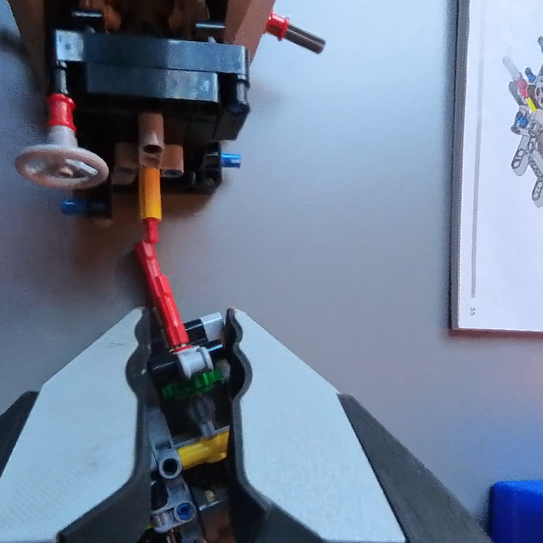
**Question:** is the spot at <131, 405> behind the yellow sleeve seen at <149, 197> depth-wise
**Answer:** no

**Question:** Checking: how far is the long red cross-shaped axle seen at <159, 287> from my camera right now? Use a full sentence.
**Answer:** The distance between the lens and the long red cross-shaped axle seen at <159, 287> is 5.3 in.

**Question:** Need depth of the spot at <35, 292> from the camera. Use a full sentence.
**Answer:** The distance from the camera to the spot at <35, 292> comes out to 5.3 in.

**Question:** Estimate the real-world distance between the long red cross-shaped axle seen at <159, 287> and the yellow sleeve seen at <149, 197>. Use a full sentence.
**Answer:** The distance of the long red cross-shaped axle seen at <159, 287> from the yellow sleeve seen at <149, 197> is about 1.2 in.

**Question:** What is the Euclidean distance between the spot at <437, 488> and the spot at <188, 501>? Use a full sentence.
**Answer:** Between the spot at <437, 488> and the spot at <188, 501>, the distance is 3.2 in.

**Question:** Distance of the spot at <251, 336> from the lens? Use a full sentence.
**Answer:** The picture puts the spot at <251, 336> at a depth of 4.6 in.

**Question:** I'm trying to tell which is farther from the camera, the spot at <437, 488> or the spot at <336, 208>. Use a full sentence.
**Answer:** Looking at the spot at <437, 488> and the spot at <336, 208>, the one further back is the spot at <336, 208>.

